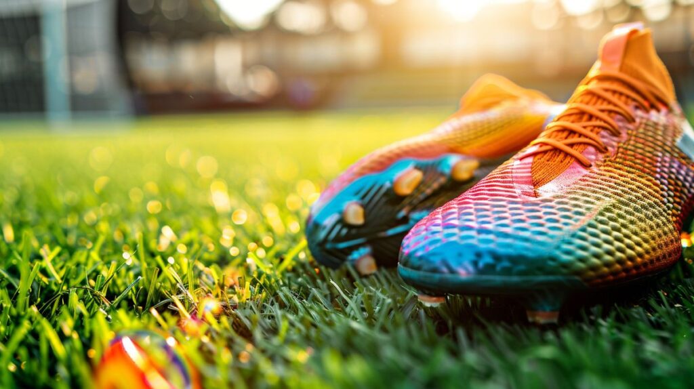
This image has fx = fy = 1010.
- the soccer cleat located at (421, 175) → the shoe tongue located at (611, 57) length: 0.165 m
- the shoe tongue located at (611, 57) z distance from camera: 0.743 m
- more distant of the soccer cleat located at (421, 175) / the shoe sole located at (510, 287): the soccer cleat
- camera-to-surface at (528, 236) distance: 0.603 m
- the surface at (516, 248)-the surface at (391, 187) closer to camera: the surface at (516, 248)
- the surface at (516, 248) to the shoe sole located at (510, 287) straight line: 0.024 m
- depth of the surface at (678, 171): 0.709 m
